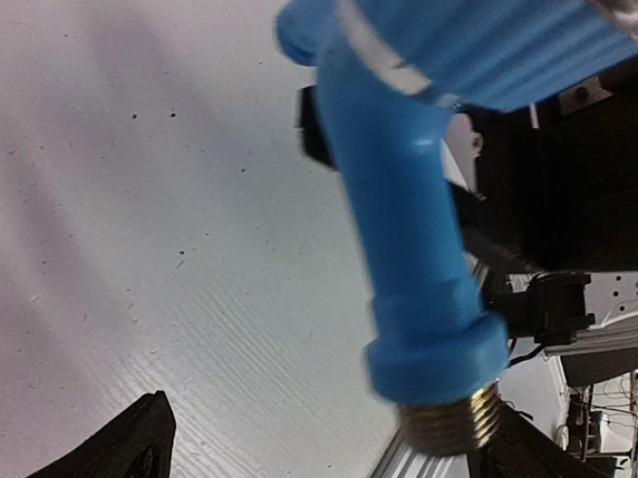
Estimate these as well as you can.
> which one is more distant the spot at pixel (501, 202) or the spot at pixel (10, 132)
The spot at pixel (10, 132)
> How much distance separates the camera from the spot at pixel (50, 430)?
15.7 cm
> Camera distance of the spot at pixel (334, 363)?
30.6 cm
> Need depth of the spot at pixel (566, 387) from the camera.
74.8 cm
